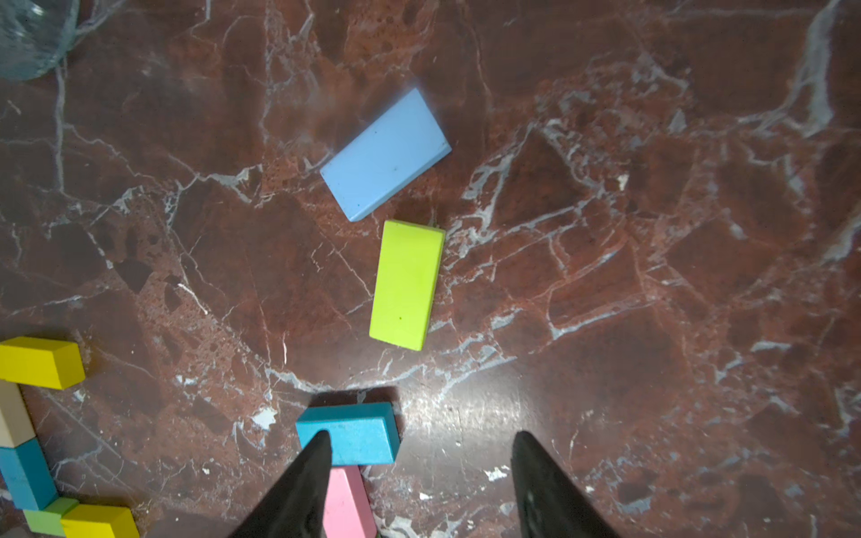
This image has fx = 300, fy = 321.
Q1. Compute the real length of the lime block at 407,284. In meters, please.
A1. Best guess, 0.061 meters.

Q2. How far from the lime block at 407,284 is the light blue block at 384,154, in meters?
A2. Best guess: 0.060 meters.

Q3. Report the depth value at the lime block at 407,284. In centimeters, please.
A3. That's 15.6 centimeters.

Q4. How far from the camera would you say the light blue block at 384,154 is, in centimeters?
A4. About 14.5 centimeters from the camera.

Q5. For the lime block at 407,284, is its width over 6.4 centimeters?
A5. no

